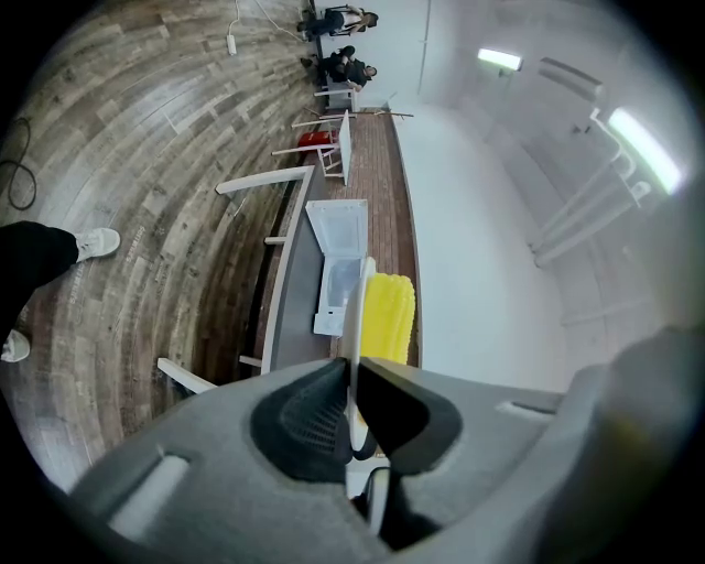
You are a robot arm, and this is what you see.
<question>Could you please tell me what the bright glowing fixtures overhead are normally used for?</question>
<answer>They are normally used to light up the room.</answer>
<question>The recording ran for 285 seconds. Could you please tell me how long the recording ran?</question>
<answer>The recording ran for 285 seconds.</answer>
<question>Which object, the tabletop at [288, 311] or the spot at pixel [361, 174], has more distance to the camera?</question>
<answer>the spot at pixel [361, 174]</answer>
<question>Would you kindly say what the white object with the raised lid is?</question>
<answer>It is an open white container with a lid.</answer>
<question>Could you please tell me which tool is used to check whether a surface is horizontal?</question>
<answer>A spirit level</answer>
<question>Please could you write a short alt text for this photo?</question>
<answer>A wide-angle, sideways view from a gripper in a room with a wood-look floor, white walls and people in the background.</answer>
